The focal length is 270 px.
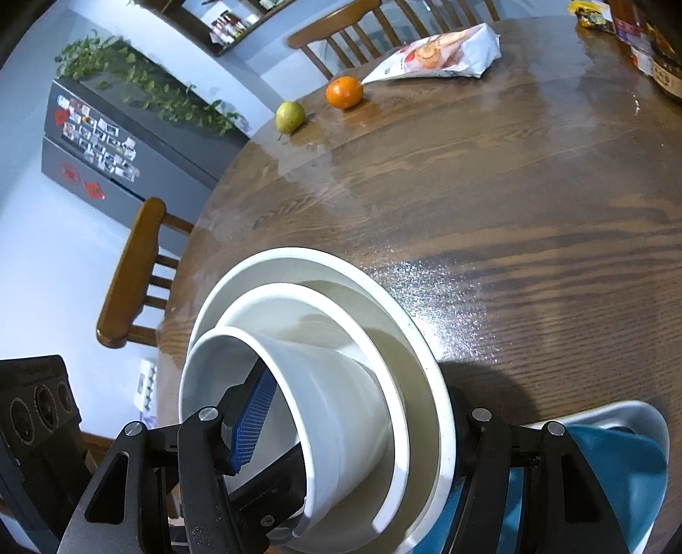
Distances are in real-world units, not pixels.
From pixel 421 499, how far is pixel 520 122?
0.986 feet

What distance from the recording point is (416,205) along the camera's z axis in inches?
8.80

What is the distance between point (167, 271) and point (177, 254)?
4.265 ft

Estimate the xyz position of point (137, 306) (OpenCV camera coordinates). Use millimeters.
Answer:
(-473, 62, 500)

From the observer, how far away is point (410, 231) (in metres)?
0.215

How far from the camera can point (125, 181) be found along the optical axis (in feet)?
3.472

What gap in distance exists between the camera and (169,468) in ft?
0.199

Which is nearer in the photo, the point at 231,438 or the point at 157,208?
the point at 231,438

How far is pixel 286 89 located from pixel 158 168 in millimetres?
792

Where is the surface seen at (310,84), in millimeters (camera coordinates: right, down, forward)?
(-165, -1044, 1197)

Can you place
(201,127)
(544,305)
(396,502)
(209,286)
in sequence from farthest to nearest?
(201,127), (209,286), (544,305), (396,502)

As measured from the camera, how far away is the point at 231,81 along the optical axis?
40.38 inches

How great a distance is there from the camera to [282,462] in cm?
8.0

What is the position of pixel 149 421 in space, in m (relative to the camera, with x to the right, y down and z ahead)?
(-1.110, 0.811, 1.116)

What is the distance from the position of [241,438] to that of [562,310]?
177 mm

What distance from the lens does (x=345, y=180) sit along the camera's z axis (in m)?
0.298

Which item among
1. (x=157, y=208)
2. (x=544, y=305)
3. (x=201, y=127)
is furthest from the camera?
(x=201, y=127)

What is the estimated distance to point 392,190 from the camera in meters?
0.247

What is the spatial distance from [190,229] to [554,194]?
2.646 ft

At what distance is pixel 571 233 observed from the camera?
0.442ft

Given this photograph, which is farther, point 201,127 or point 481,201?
point 201,127

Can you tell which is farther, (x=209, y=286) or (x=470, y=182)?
(x=209, y=286)
